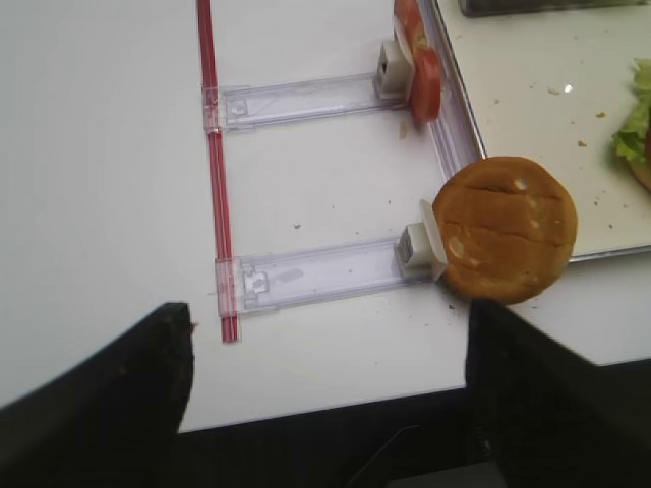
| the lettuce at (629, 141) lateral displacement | right 20.8 centimetres |
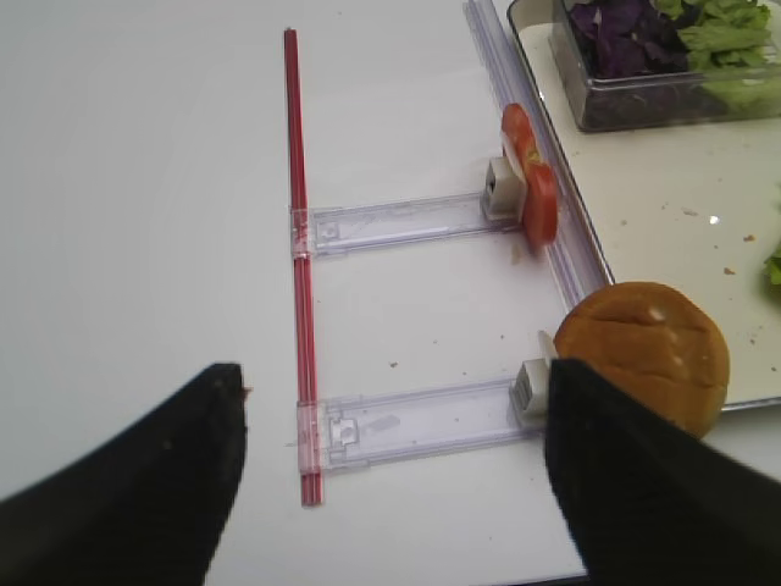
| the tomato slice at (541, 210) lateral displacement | right 8.8 centimetres |
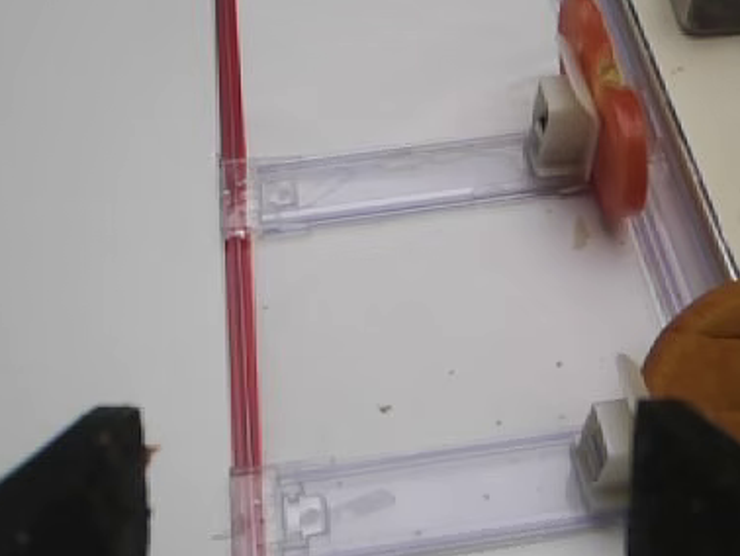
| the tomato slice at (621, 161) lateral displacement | right 8.8 centimetres |
